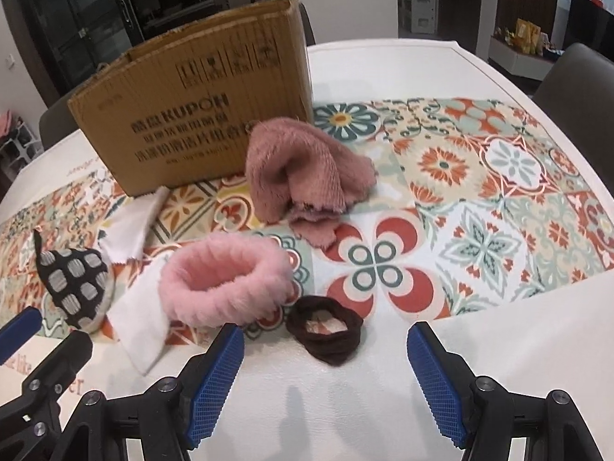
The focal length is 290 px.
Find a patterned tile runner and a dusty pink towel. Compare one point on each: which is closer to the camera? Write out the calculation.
Patterned tile runner: at (483, 191), depth ≈ 23.6 cm
Dusty pink towel: at (307, 172), depth ≈ 21.4 cm
Depths: 21.4 < 23.6
Closer: dusty pink towel
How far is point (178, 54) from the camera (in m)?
0.159
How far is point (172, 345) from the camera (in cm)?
19.0
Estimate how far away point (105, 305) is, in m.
0.206
